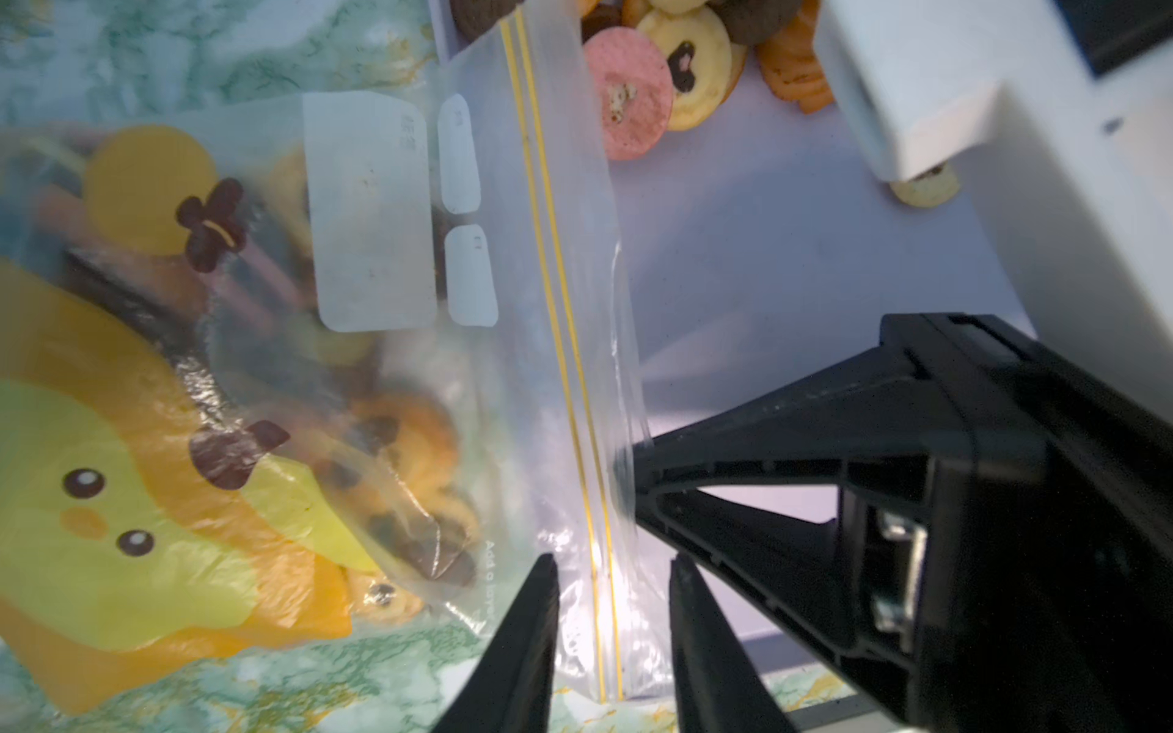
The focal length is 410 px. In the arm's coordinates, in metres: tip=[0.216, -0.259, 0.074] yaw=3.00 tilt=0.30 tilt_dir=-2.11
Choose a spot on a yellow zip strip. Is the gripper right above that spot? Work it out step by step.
Yellow zip strip: pixel (600, 492)
Spot straight below the gripper: (597, 527)
Offset right in the image ~ 0.000 m
Offset up in the image ~ 0.011 m
Image right, in the arm's axes = (cos(yaw), sin(yaw)) = (cos(3.00), sin(3.00)) = (-0.990, 0.141)
Image up, in the arm's axes = (-sin(yaw), cos(yaw)) = (-0.141, -0.990)
Move = offset right * image right + offset up * image up = 0.000 * (-0.990, 0.141) + 0.011 * (-0.141, -0.990) = (-0.002, -0.011) m
Goal = tip + move = (0.216, -0.259) + (-0.002, -0.011) = (0.214, -0.270) m
Length of the move = sqrt((-0.002)**2 + (-0.011)**2) = 0.011 m
Lined up (within 0.02 m)? 0.011 < 0.02, so yes
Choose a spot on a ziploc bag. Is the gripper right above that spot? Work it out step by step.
Ziploc bag: pixel (201, 487)
Spot straight below the gripper: (597, 527)
Offset right in the image ~ -0.110 m
Offset up in the image ~ 0.010 m
Image right, in the arm's axes = (cos(yaw), sin(yaw)) = (cos(3.00), sin(3.00)) = (-0.990, 0.141)
Image up, in the arm's axes = (-sin(yaw), cos(yaw)) = (-0.141, -0.990)
Move = offset right * image right + offset up * image up = -0.110 * (-0.990, 0.141) + 0.010 * (-0.141, -0.990) = (0.107, -0.025) m
Goal = tip + move = (0.216, -0.259) + (0.107, -0.025) = (0.323, -0.284) m
Length of the move = sqrt(0.107**2 + (-0.025)**2) = 0.110 m
Lined up (within 0.02 m)? 0.110 >= 0.02, so no
